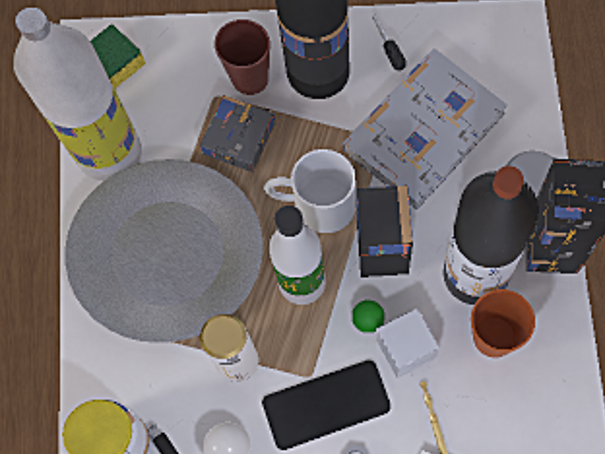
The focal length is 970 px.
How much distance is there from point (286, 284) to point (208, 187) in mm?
199

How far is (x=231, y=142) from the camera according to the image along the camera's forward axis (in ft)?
4.341

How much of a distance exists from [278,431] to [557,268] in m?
0.418

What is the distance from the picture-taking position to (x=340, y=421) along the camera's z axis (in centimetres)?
120.1

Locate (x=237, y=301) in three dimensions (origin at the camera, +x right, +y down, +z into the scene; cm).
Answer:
(-8.2, 9.6, 125.1)

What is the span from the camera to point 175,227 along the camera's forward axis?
4.298 feet

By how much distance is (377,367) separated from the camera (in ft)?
4.015

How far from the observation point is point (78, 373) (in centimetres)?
125.3

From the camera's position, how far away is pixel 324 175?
4.309ft

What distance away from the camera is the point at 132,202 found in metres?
1.322

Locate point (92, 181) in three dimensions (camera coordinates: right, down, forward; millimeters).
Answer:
(-274, -57, 1345)

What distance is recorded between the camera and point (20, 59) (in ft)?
3.659

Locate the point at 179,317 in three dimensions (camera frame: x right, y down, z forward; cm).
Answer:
(-15.5, 11.6, 126.0)

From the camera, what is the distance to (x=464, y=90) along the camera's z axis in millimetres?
1333

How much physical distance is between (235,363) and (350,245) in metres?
0.244
